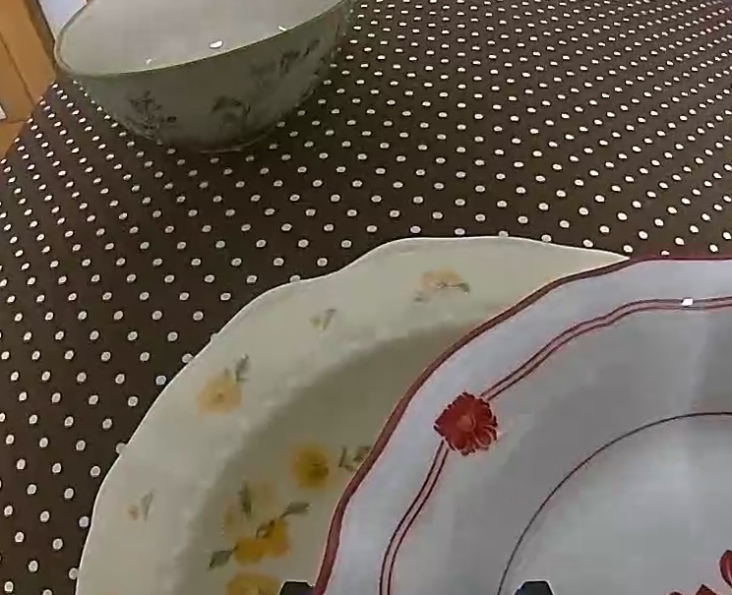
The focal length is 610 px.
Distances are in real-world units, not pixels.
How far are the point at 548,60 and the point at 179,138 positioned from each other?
0.194 metres

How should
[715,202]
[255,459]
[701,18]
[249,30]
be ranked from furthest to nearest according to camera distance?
1. [701,18]
2. [249,30]
3. [715,202]
4. [255,459]

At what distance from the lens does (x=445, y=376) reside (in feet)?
0.402

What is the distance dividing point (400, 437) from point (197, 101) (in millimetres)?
148

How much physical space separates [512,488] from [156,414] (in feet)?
0.288

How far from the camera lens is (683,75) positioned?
0.299 m

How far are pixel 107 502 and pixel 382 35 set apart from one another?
0.278 m

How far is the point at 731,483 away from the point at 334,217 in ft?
0.545

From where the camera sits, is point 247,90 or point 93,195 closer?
point 247,90

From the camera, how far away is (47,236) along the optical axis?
241 mm

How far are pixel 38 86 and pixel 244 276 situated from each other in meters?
0.546

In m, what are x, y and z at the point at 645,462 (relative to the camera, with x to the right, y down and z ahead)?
(0.066, 0.037, 0.127)

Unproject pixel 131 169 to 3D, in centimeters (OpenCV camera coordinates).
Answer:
(-10.7, -6.3, 26.1)

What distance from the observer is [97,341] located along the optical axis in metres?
0.205

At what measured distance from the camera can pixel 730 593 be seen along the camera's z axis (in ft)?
0.357

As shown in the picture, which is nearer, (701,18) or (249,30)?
(249,30)

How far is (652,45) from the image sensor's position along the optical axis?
0.319 metres

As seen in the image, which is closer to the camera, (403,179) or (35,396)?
(35,396)

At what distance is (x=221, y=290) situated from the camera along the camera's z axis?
0.704 feet

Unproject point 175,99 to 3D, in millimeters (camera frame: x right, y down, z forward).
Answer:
(-67, -73, 200)

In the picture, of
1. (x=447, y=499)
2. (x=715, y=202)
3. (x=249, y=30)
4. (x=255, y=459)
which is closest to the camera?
(x=447, y=499)

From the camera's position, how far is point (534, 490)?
122 mm

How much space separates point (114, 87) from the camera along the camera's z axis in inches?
7.54
